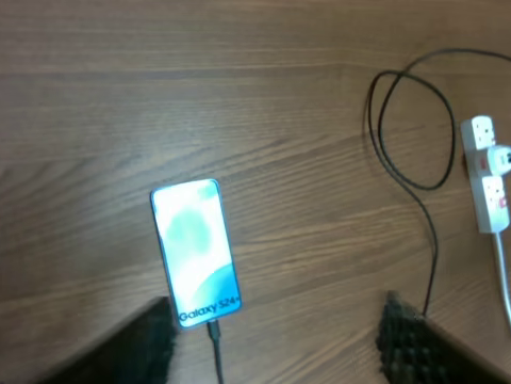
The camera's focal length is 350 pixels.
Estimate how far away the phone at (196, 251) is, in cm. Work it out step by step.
Actual span ≈ 15.9 cm
Edge pixels: (182, 183), (210, 320)
Apparent span = √((210 - 182)² + (320 - 183)²) = 140 px
Depth = focal length · actual span / apparent span = 350 · 15.9 / 140 = 39.8 cm
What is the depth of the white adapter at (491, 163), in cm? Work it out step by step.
Actual span ≈ 20.6 cm
Edge pixels: (483, 116), (503, 229)
Apparent span = √((503 - 483)² + (229 - 116)²) = 115 px
Depth = focal length · actual span / apparent span = 350 · 20.6 / 115 = 62.7 cm
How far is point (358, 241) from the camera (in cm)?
50.4
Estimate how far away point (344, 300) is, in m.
0.487
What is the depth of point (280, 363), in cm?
43.8
